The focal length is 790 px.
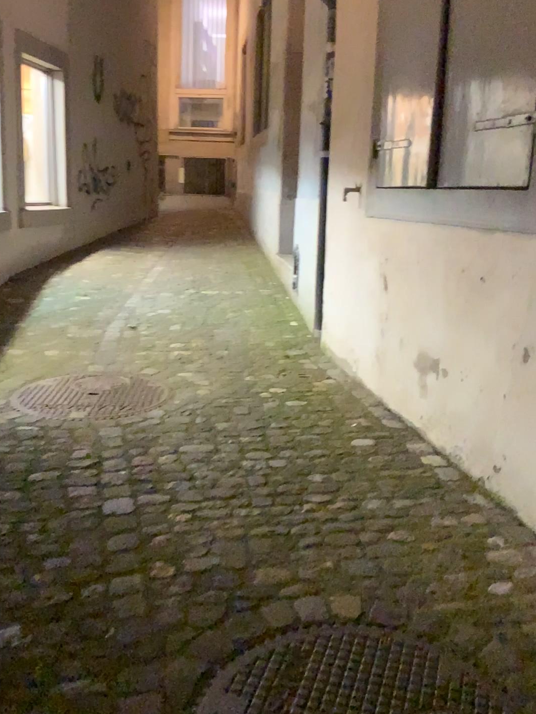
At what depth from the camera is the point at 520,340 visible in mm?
2471

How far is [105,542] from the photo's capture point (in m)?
2.35

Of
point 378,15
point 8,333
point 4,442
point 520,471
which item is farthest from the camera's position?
point 8,333

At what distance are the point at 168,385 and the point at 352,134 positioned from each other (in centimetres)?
153

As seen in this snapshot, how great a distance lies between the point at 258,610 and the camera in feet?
6.68

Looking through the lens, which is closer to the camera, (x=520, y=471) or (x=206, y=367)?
(x=520, y=471)

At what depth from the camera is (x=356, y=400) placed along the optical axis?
11.9 ft

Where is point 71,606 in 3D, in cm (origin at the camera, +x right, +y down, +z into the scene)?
(-50, 64, 205)

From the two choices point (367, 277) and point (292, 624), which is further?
point (367, 277)

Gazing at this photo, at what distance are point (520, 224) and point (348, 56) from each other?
6.15ft

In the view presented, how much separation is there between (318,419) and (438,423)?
533 mm

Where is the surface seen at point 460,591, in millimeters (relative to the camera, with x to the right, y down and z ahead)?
(519, 631, 2124)

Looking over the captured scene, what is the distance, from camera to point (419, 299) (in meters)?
3.19

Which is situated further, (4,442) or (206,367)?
(206,367)

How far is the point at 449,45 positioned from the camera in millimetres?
2852

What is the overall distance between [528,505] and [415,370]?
88 cm

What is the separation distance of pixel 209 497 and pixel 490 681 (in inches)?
44.1

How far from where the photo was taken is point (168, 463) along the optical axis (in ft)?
9.44

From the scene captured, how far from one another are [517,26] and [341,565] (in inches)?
67.4

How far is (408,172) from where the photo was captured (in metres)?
3.21

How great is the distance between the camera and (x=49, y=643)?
1905 mm

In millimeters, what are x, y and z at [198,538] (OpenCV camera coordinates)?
(-205, 543, 2372)

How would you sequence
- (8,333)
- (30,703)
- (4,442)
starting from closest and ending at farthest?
1. (30,703)
2. (4,442)
3. (8,333)
